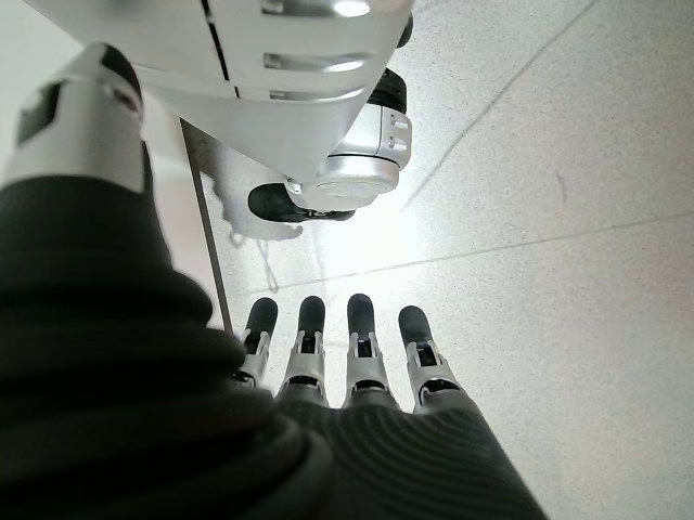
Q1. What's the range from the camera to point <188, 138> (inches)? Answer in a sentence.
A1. The range from the camera to point <188, 138> is 20.3 inches.

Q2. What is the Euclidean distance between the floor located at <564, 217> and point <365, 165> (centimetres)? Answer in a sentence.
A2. The direct distance between the floor located at <564, 217> and point <365, 165> works out to 46.6 centimetres.

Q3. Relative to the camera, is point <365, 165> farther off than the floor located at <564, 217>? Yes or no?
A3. no

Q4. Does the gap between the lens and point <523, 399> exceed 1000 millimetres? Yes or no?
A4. no

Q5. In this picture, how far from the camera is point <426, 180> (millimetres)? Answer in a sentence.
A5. Point <426, 180> lies at roughly 526 millimetres from the camera.

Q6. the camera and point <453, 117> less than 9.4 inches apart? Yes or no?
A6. no

